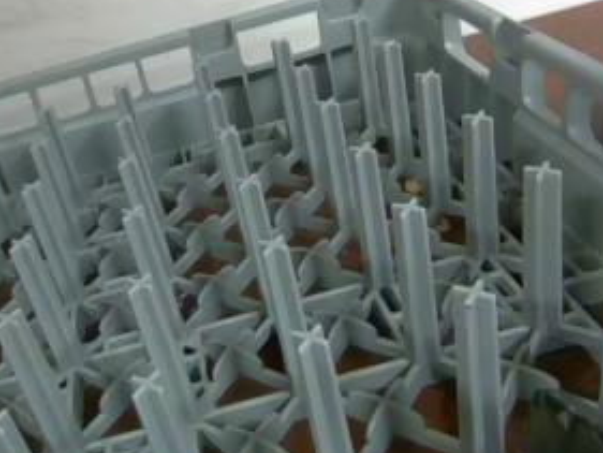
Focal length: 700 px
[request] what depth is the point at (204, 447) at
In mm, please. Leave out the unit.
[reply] 301
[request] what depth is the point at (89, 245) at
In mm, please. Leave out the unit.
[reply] 434
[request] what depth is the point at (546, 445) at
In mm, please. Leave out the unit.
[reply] 97
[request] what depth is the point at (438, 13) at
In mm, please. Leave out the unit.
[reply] 463
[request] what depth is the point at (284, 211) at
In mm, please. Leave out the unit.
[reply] 421
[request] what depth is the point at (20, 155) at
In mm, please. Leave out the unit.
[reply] 489
